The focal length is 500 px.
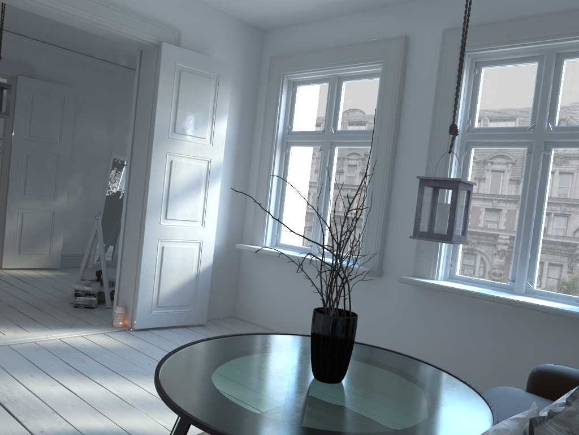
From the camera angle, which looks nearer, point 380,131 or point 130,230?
point 380,131

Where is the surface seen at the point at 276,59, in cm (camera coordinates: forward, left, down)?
(466, 12, -156)

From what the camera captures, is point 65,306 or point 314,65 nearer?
point 314,65

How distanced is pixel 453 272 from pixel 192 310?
2.23 metres

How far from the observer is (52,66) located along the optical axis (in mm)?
6347

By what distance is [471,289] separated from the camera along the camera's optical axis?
10.8 ft

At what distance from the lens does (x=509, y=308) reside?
10.7ft

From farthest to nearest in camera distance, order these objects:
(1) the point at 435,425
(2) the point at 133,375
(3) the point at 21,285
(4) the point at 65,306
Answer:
(3) the point at 21,285 → (4) the point at 65,306 → (2) the point at 133,375 → (1) the point at 435,425

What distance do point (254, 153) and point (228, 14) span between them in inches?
50.0

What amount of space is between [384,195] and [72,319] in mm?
2806

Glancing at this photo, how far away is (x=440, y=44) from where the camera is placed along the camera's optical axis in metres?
3.58

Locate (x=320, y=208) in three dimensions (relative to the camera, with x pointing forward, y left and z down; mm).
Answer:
(4367, -273, -161)

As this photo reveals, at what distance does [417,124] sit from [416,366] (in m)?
2.06

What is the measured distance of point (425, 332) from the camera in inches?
144

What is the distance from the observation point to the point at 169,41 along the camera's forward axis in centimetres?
409

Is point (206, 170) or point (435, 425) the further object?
point (206, 170)

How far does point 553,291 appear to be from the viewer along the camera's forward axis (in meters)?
3.17

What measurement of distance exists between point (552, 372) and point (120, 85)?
652cm

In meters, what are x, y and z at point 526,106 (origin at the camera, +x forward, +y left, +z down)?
(3.32, -1.57, -0.79)

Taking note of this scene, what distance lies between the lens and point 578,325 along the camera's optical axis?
9.84ft

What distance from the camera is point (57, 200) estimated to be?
6.42 m

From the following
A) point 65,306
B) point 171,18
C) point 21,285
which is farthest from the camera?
point 21,285

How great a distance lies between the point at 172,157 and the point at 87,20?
1167 mm
